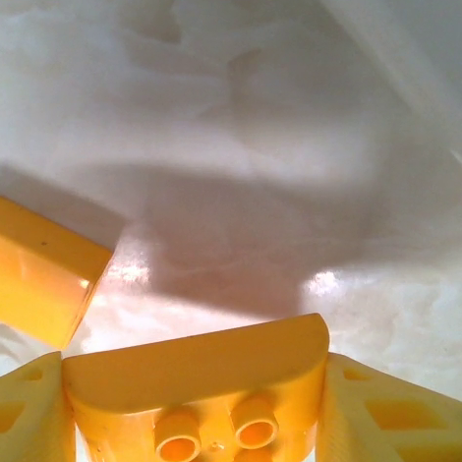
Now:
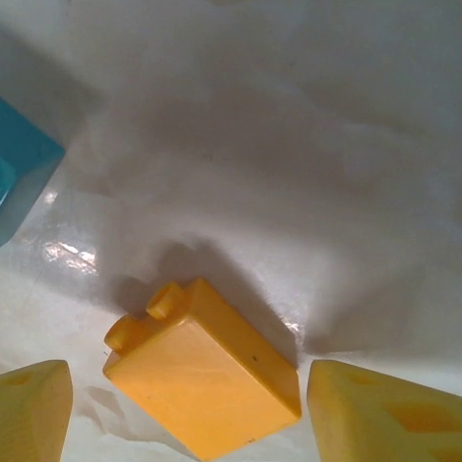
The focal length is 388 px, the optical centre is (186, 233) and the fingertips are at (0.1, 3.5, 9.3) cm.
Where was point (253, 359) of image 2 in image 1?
[41, 244]
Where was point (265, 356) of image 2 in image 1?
[56, 238]
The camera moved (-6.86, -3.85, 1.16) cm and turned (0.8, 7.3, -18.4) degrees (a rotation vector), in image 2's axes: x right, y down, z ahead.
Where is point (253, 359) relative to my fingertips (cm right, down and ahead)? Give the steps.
In image 1: (41, 244)
Lens distortion: small
With the camera's turn undone = (41, 244) rotated by (-0.8, -7.3, 18.4) degrees = (-14, 193)
Parallax in x = -14 - 253 = -267 px
Pixels from centre = -14 - 186 = -200 px
Depth = (focal length × move right - pixels from centre × move ahead) / parallax = (388 × (-6.86) - (-200) × 1.16) / (-267) = (-2661.68 - (-232)) / (-267) = -2429.68 / (-267) = 9.1 cm
Right of the camera = (x - centre x) × depth / focal length = (253 - 186) × 9.1 / 388 = 1.6 cm
Down from the camera = (y - centre y) × depth / focal length = (359 - 233) × 9.1 / 388 = 3.0 cm
From the fingertips = (right, down, depth) - fingertips = (1.6, 3.0, 9.1) - (0.1, 3.5, 9.3) = (1.5, -0.5, -0.2) cm
Would the fingertips close on that exact spot? yes
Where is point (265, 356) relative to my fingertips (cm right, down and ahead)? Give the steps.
In image 1: (56, 238)
Lens distortion: small
With the camera's turn undone = (56, 238) rotated by (-0.8, -7.3, 18.4) degrees = (4, 192)
Parallax in x = 4 - 265 = -261 px
Pixels from centre = 4 - 186 = -182 px
Depth = (focal length × move right - pixels from centre × move ahead) / parallax = (388 × (-6.86) - (-182) × 1.16) / (-261) = (-2661.68 - (-211.12)) / (-261) = -2450.56 / (-261) = 9.4 cm
Right of the camera = (x - centre x) × depth / focal length = (265 - 186) × 9.4 / 388 = 1.9 cm
Down from the camera = (y - centre y) × depth / focal length = (356 - 233) × 9.4 / 388 = 3.0 cm
From the fingertips = (right, down, depth) - fingertips = (1.9, 3.0, 9.4) - (0.1, 3.5, 9.3) = (1.8, -0.5, 0.1) cm
Would the fingertips close on that exact spot? yes
